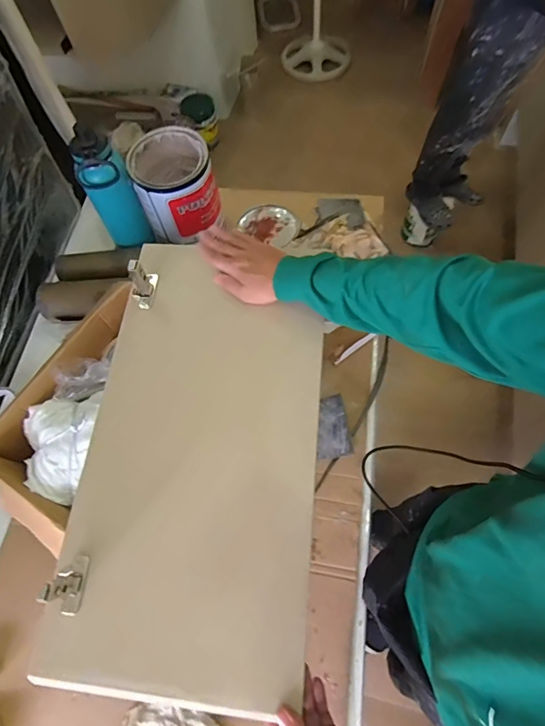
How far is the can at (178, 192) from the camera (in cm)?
84.8
